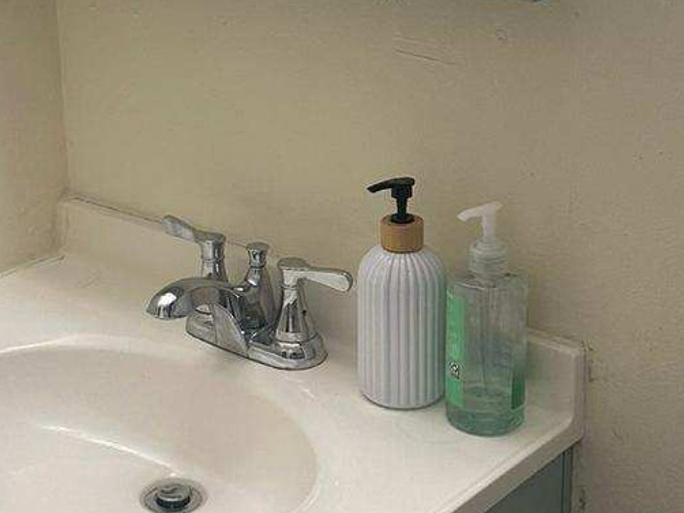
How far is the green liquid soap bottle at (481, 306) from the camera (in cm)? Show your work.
Opposite edges: (490, 202), (484, 437)
Physical span ≈ 20.4 cm
Span in pixels = √((490 - 484)² + (437 - 202)²) = 235 px
Focal length ≈ 1440 px
Distance from the camera = focal length · physical span / span in pixels = 1440 · 20.4 / 235 = 125.0 cm
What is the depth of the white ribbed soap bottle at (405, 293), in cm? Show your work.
Opposite edges: (399, 177), (399, 411)
Physical span ≈ 20.9 cm
Span in pixels = 411 - 177 = 234 px
Distance from the camera = focal length · physical span / span in pixels = 1440 · 20.9 / 234 = 128.6 cm
